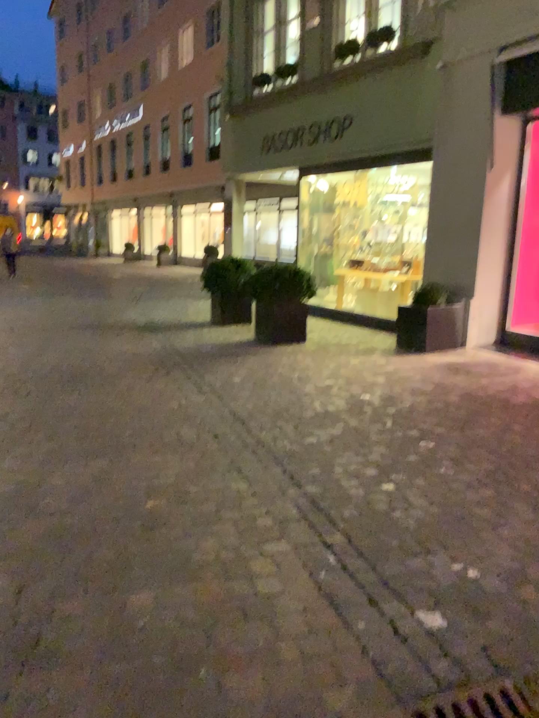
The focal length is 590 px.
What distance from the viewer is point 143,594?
6.92 ft

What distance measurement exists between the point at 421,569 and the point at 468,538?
0.35 meters

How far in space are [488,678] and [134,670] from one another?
3.46 ft

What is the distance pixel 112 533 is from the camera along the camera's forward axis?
8.32 ft

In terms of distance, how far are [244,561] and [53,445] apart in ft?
5.54

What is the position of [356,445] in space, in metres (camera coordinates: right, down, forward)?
(0.56, 0.60, 3.76)

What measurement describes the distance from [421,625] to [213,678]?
75cm

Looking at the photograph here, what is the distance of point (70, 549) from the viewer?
238cm

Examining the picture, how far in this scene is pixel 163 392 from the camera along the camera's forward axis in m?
4.89

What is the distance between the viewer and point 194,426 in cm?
407

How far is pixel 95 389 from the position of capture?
4.89 meters

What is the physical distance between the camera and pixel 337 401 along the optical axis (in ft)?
15.7

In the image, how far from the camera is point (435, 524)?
2.72 meters

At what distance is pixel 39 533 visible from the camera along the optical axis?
2504 mm

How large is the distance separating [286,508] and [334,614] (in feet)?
2.78

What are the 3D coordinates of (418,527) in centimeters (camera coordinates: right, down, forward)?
(68, 80, 269)

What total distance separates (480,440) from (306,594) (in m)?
2.09

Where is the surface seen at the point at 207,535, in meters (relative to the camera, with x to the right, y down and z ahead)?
(-0.26, 0.80, 2.58)
